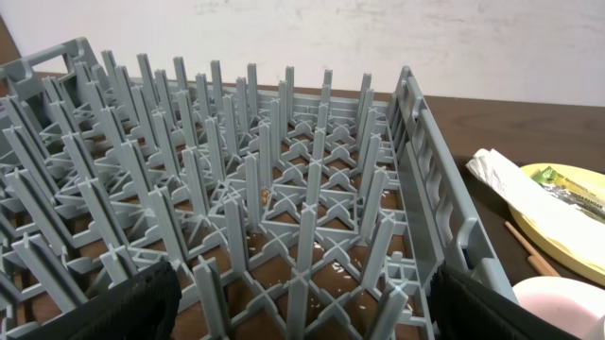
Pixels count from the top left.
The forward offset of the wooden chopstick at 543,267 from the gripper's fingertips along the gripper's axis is 142 millimeters.
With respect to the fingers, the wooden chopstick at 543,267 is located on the right.
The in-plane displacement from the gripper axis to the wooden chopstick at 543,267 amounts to 220 millimeters right and 132 millimeters down.
